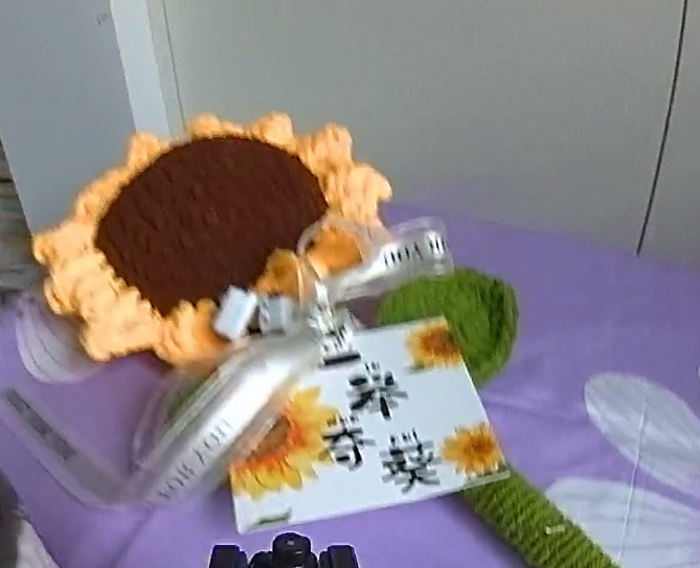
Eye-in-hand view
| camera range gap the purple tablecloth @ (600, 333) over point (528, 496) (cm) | 11.7 |
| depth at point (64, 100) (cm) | 67.6 |
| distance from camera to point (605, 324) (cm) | 35.8 |
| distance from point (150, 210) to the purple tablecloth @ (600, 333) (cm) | 25.7 |
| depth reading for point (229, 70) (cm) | 67.0 |
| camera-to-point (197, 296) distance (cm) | 31.9 |
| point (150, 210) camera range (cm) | 32.8 |
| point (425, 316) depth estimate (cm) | 31.2 |
